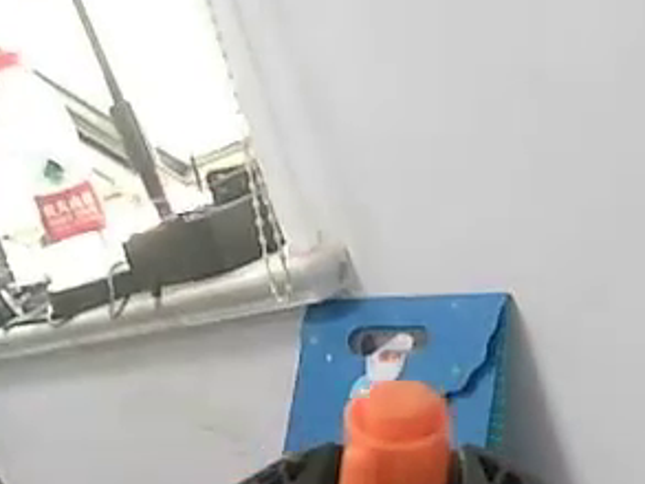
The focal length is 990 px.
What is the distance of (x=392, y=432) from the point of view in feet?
0.385

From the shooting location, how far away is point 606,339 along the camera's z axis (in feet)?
1.902

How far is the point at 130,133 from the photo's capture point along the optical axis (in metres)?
1.037

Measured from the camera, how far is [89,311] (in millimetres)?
1051

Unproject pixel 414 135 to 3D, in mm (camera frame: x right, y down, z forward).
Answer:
(61, -71, 655)

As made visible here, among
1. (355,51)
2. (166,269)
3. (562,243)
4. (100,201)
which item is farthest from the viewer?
(100,201)

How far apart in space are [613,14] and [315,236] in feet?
1.005

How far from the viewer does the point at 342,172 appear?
716mm

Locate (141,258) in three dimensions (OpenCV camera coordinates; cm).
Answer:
(-16.8, 1.6, 96.8)

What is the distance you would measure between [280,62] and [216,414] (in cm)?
37.4

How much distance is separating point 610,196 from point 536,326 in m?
0.106

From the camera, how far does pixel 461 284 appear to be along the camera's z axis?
0.657 m

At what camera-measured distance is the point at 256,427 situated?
0.913 meters

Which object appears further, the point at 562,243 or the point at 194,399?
the point at 194,399

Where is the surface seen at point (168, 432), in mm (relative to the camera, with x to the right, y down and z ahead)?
(-155, 194, 1035)

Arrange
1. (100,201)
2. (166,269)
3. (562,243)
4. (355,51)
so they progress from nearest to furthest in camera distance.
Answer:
(562,243) → (355,51) → (166,269) → (100,201)

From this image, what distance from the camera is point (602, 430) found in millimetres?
599

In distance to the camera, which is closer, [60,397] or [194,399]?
[194,399]

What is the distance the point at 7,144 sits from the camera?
4.037 feet

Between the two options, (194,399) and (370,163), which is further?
(194,399)

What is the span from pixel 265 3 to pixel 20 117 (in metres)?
0.555

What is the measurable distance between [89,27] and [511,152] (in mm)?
588

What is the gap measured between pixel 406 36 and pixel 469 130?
0.249 feet
